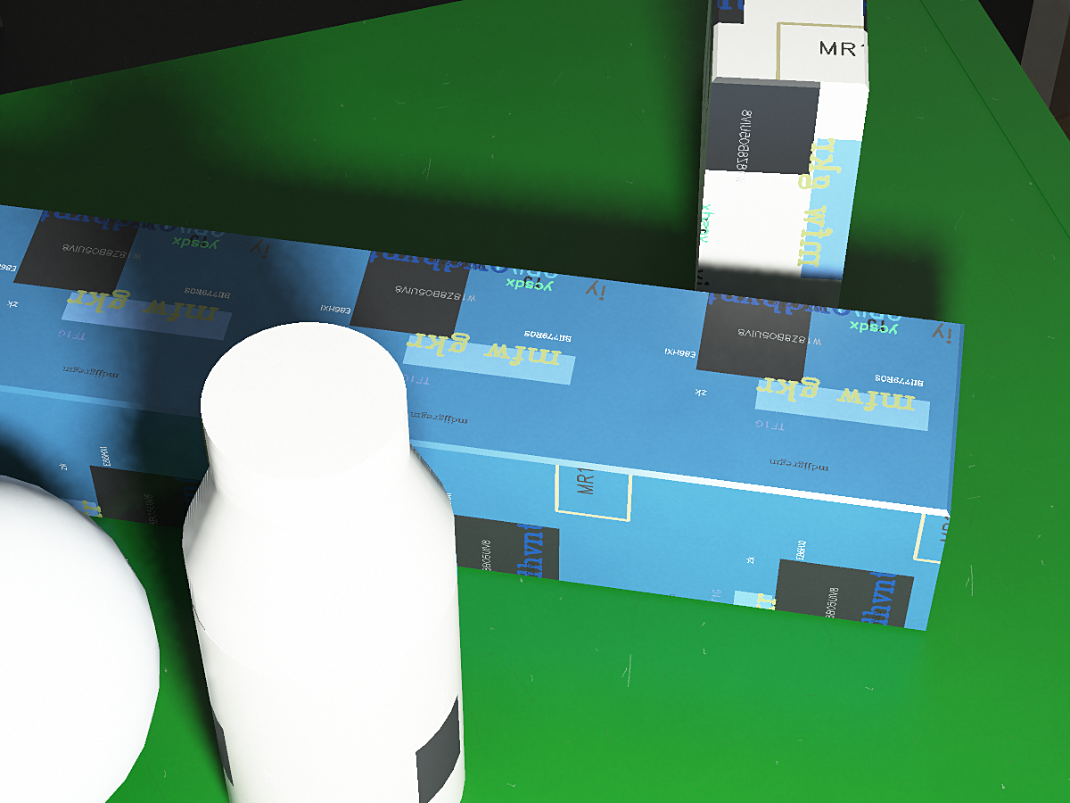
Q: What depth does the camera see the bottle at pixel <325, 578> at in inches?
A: 14.1
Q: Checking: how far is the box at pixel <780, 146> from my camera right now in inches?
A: 18.1
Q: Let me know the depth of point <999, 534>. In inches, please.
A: 18.4
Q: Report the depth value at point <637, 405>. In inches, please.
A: 17.4
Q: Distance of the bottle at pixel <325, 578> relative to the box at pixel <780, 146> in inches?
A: 5.8
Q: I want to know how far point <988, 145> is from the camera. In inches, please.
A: 21.1
